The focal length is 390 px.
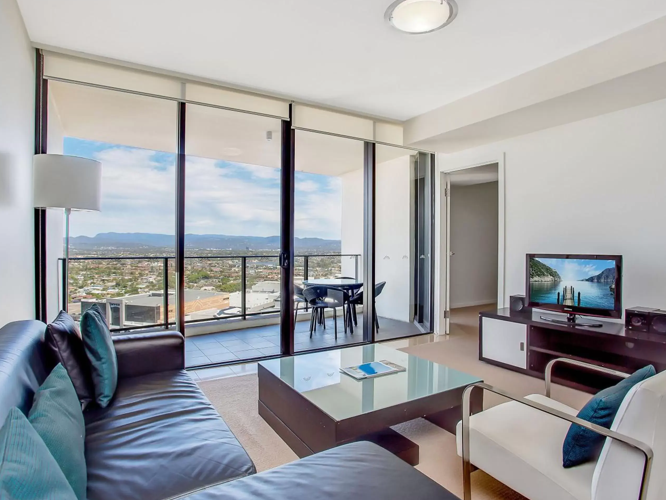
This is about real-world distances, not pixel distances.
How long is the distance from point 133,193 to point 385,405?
9.26 ft

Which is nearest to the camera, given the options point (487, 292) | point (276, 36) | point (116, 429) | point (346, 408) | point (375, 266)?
point (116, 429)

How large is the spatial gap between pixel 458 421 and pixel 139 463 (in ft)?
5.61

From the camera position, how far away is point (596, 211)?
3594mm

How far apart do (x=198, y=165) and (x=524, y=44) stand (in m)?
2.96

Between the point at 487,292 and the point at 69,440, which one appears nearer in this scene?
the point at 69,440

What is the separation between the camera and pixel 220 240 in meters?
4.14

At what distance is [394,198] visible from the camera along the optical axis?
554 centimetres

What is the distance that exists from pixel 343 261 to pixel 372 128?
1.91m

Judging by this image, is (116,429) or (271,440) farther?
(271,440)

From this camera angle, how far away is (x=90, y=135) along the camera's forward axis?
11.0 ft

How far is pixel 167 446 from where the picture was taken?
59.2 inches

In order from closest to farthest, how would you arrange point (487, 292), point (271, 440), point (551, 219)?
point (271, 440) < point (551, 219) < point (487, 292)

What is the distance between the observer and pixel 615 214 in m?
3.46

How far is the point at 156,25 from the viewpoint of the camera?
2.71 meters

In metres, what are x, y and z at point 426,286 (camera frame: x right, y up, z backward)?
(1.27, -0.50, -5.29)

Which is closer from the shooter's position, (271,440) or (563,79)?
(271,440)

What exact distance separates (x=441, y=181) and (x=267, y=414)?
3796mm

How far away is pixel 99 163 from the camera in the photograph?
2741 mm

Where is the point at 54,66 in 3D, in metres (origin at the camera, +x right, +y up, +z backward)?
(-2.18, 1.44, -3.07)

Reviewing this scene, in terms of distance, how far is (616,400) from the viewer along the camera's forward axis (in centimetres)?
142

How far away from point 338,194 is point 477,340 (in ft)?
8.37

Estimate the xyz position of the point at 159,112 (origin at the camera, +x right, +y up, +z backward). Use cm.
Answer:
(-157, 125, -354)
